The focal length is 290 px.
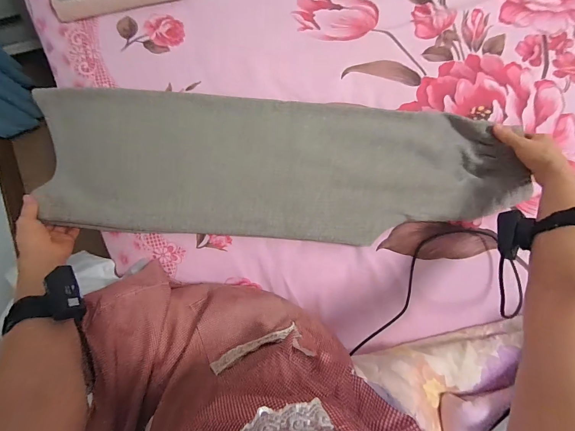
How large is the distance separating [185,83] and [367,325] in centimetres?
60.0

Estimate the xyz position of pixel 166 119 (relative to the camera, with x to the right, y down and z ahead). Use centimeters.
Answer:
(-23.2, -18.5, 55.0)

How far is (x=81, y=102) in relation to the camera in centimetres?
51.5

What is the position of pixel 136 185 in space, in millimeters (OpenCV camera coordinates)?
(-278, -56, 529)

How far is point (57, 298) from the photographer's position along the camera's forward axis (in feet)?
1.197

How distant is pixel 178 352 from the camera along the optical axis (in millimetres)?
413

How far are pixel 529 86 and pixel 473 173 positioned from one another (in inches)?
10.34

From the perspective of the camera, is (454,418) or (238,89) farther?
(238,89)

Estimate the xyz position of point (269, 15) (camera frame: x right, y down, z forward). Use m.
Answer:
(-0.039, -0.430, 0.615)

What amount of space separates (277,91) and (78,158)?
40.2 cm

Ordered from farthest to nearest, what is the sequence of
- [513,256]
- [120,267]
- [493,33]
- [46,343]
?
[493,33] → [120,267] → [513,256] → [46,343]

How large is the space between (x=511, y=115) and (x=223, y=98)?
0.602 m

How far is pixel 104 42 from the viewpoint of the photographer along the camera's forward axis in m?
0.566

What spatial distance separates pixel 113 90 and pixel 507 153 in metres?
0.739

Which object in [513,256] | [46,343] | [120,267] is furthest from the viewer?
[120,267]

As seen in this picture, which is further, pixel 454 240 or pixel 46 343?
pixel 454 240

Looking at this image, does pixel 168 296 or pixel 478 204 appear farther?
pixel 478 204

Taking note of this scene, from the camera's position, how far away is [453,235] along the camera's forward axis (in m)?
0.581

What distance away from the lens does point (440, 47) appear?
2.044 ft

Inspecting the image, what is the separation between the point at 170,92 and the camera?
54.5 cm

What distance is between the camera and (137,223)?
0.507 meters

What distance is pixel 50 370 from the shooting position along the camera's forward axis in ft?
1.007

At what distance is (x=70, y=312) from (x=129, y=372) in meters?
0.114
